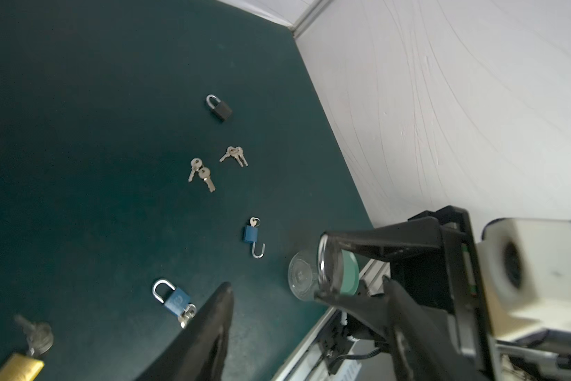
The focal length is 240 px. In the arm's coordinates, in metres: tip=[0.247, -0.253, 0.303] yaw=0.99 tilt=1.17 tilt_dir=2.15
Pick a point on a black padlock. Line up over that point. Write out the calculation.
Black padlock: at (222, 109)
Spot straight below the gripper: (131, 310)
Offset right in the picture ≈ 0.047 m
Offset up in the picture ≈ 0.316 m
Picture right, in the arm's axes = (cos(yaw), sin(yaw)) = (cos(0.99), sin(0.99)) = (0.549, 0.836)
Picture up, in the arm's axes = (-sin(yaw), cos(yaw)) = (-0.836, 0.549)
Move = offset right * picture right + offset up * picture up = 0.047 * (0.549, 0.836) + 0.316 * (-0.836, 0.549) = (-0.238, 0.213) m
Target = tip + move = (0.247, -0.253) + (-0.238, 0.213) = (0.009, -0.040) m
Length of the move = sqrt((-0.238)^2 + 0.213^2) = 0.319 m
Lined up to begin with (within 0.02 m)? 0.319 >= 0.02, so no
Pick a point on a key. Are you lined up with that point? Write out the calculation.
Key: at (203, 172)
Spot straight below the gripper: (131, 310)
Offset right in the picture ≈ 0.043 m
Offset up in the picture ≈ 0.187 m
Picture right, in the arm's axes = (cos(yaw), sin(yaw)) = (cos(0.99), sin(0.99)) = (0.549, 0.836)
Picture up, in the arm's axes = (-sin(yaw), cos(yaw)) = (-0.836, 0.549)
Move = offset right * picture right + offset up * picture up = 0.043 * (0.549, 0.836) + 0.187 * (-0.836, 0.549) = (-0.133, 0.139) m
Target = tip + move = (0.247, -0.253) + (-0.133, 0.139) = (0.114, -0.114) m
Length of the move = sqrt((-0.133)^2 + 0.139^2) = 0.192 m
Lined up (within 0.02 m)? 0.192 >= 0.02, so no
